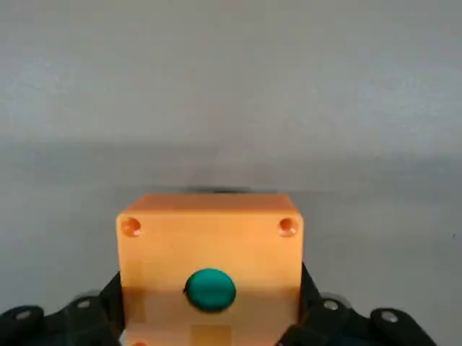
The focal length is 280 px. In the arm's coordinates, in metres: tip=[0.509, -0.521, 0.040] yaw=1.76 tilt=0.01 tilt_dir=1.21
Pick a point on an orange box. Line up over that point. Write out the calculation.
Orange box: at (209, 245)
Where the gripper would land: (217, 267)
Offset right in the picture ~ -0.001 m
Offset up in the picture ~ 0.028 m
Picture right, in the arm's axes = (cos(yaw), sin(yaw)) = (cos(1.76), sin(1.76)) = (-0.188, 0.982)
Picture up, in the arm's axes = (-sin(yaw), cos(yaw)) = (-0.982, -0.188)
Move = offset right * picture right + offset up * picture up = -0.001 * (-0.188, 0.982) + 0.028 * (-0.982, -0.188) = (-0.027, -0.006) m
New position = tip + move = (0.509, -0.521) + (-0.027, -0.006) = (0.482, -0.527) m
Length of the move = sqrt((-0.027)**2 + (-0.006)**2) = 0.028 m
Already lined up (within 0.02 m)? 0.028 >= 0.02, so no
